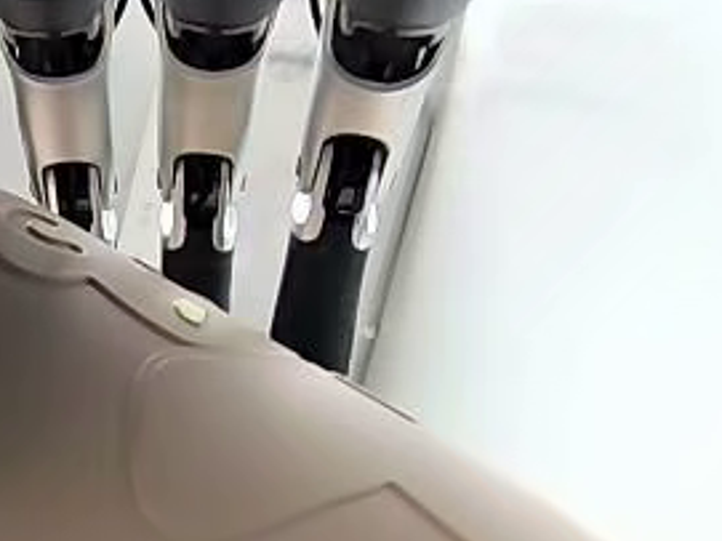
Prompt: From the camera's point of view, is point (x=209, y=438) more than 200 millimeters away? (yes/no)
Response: no

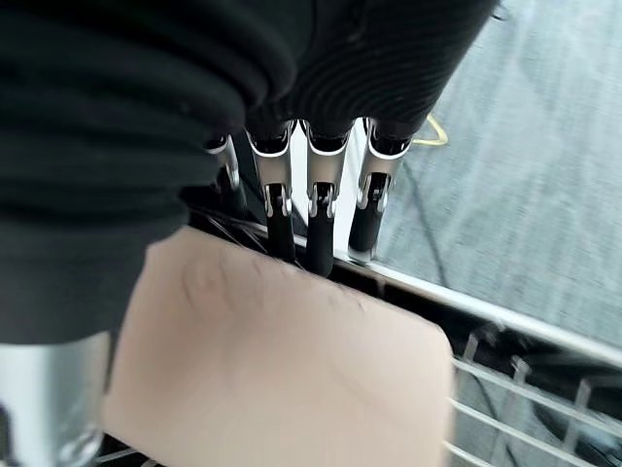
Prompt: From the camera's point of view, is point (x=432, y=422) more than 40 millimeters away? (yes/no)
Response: yes

